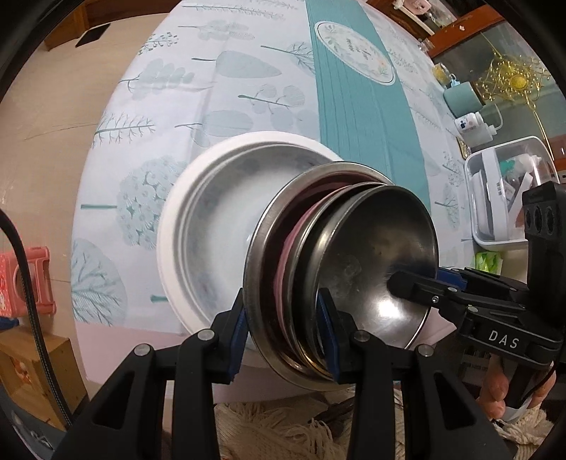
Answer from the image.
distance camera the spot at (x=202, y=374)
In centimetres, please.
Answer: Depth: 5.5 cm.
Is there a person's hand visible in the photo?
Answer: Yes, part of a hand can be seen near the lower right edge.
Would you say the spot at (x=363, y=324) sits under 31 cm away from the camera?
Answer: Yes
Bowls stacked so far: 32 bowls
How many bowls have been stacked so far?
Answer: 32 bowls
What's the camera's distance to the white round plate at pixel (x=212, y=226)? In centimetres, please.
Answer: I'd estimate 16.8 cm.
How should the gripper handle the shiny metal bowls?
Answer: Hold them firmly by the rims and keep them steady so the nested bowls don't slip apart.
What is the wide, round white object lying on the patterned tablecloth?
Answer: It is a large white plate or shallow dish.
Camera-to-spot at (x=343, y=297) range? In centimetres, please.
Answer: Estimated at 14.6 cm.
